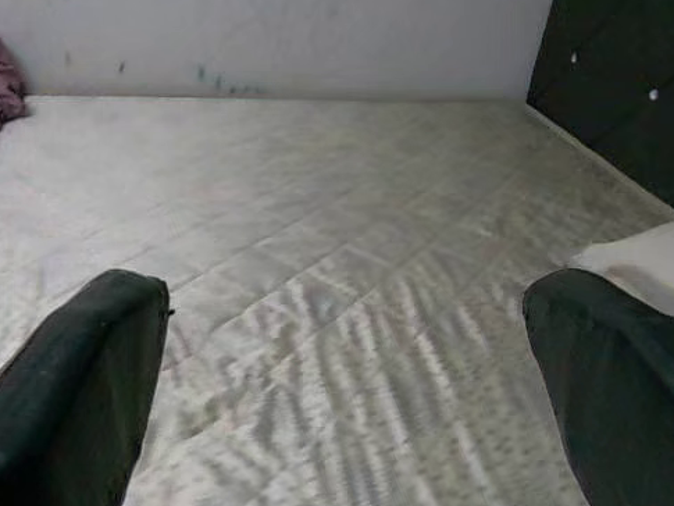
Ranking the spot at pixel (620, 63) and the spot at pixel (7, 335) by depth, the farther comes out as the spot at pixel (620, 63).
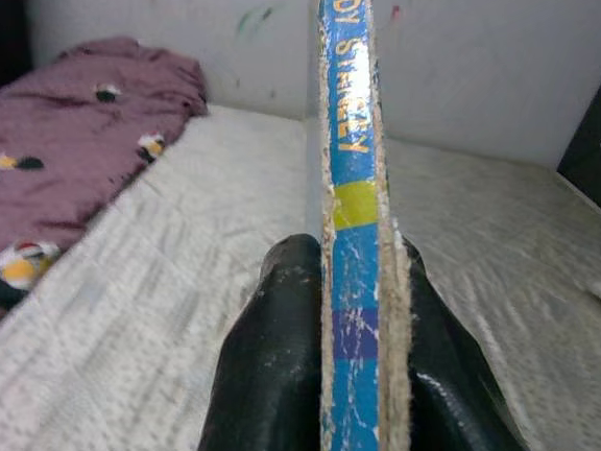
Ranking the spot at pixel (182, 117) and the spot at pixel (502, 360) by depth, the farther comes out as the spot at pixel (182, 117).
